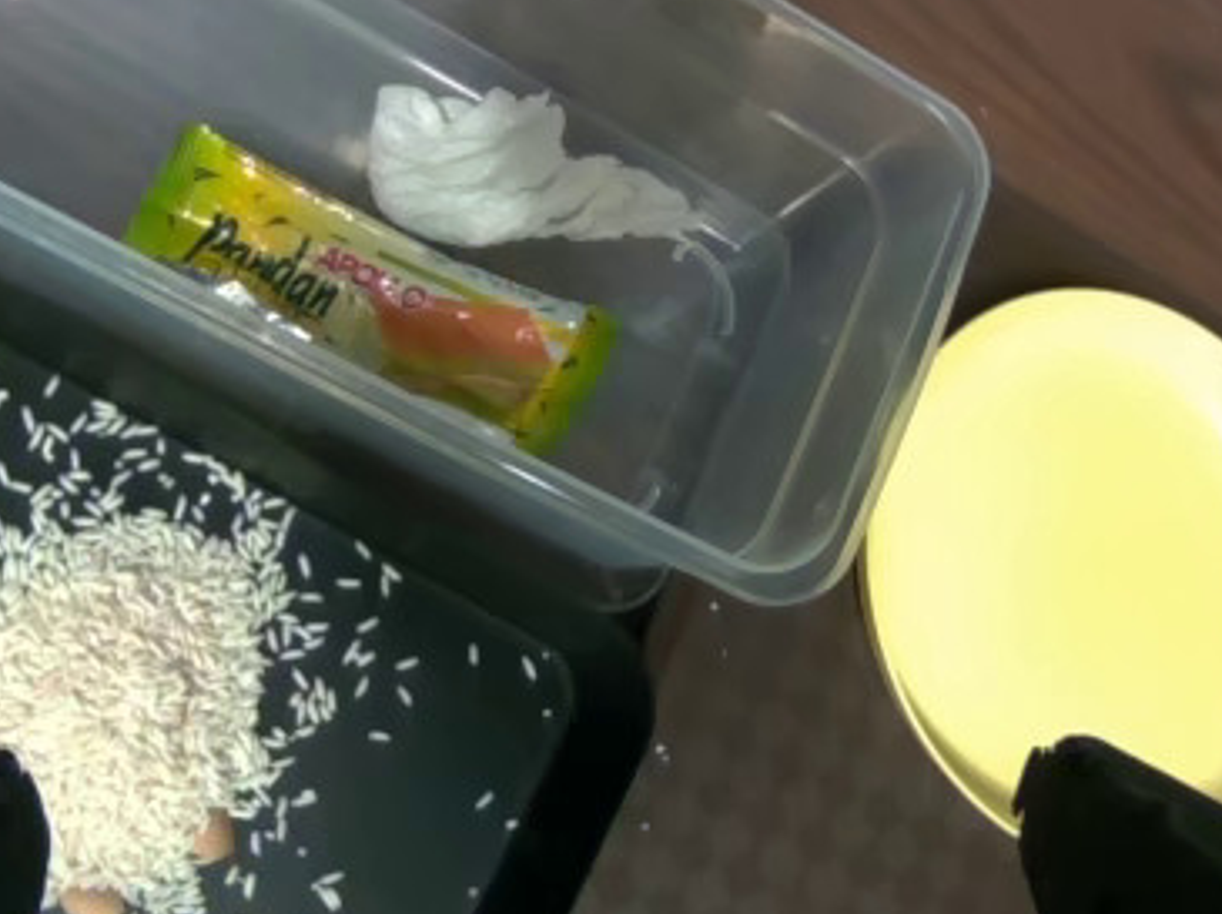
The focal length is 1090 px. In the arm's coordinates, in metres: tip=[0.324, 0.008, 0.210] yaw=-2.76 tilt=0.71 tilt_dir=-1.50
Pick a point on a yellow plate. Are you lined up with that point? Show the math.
Yellow plate: at (1106, 547)
Spot straight below the gripper: (316, 696)
Error right in the image ≈ 0.260 m
Error up in the image ≈ 0.050 m
Image right, in the arm's axes = (cos(yaw), sin(yaw)) = (cos(-2.76), sin(-2.76)) = (-0.928, -0.372)
Image up, in the arm's axes = (-sin(yaw), cos(yaw)) = (0.372, -0.928)
Move = error right · image right + error up · image up = 0.260 · (-0.928, -0.372) + 0.050 · (0.372, -0.928) = (-0.223, -0.143) m
New position = tip + move = (0.324, 0.008) + (-0.223, -0.143) = (0.101, -0.135) m
Distance to move = √((-0.223)² + (-0.143)²) = 0.265 m
Lined up (within 0.02 m)? 0.265 ≥ 0.02, so no
